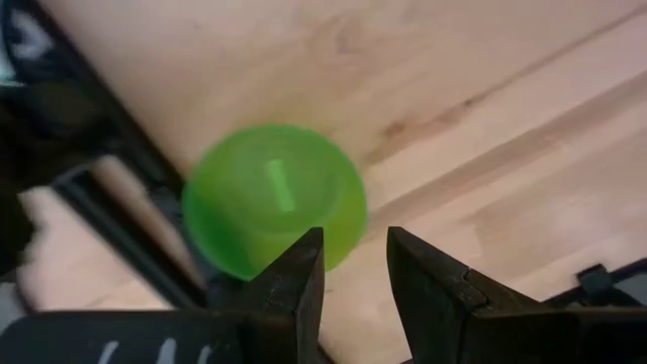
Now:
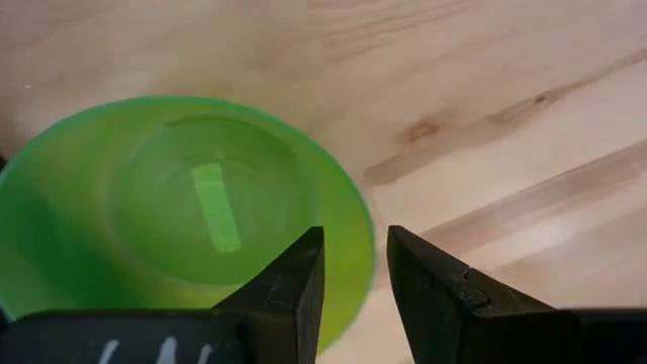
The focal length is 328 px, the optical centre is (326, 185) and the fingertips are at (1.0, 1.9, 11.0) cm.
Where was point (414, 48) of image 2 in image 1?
[383, 83]
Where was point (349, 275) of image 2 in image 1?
[347, 226]
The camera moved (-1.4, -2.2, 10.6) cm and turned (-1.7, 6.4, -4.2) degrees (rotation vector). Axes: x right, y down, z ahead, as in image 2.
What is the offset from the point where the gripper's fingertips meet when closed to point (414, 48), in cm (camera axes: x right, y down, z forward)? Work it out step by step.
In image 1: (383, 83)
Lens distortion: small
Corrected for the turn = (383, 83) rotated by (1.7, -6.4, 4.2) degrees = (354, 77)
Disparity in x = 354 − 414 = -60 px
Pixels from centre = 354 − 326 = 28 px
Depth = (focal length × move right − pixels from centre × move ahead) / disparity = (328 × (-1.4) − 28 × 10.6) / (-60) = (-459.2 − 296.8) / (-60) = -756 / (-60) = 12.6 cm
Right of the camera = (x − centre x) × depth / focal length = (414 − 326) × 12.6 / 328 = 3.4 cm
Down from the camera = (y − centre y) × depth / focal length = (48 − 185) × 12.6 / 328 = -5.3 cm
Offset = (right, down, depth) − fingertips = (3.4, -5.3, 12.6) − (1.0, 1.9, 11.0) = (2.4, -7.2, 1.6) cm
If I closed now, would that point be between the fingertips? no
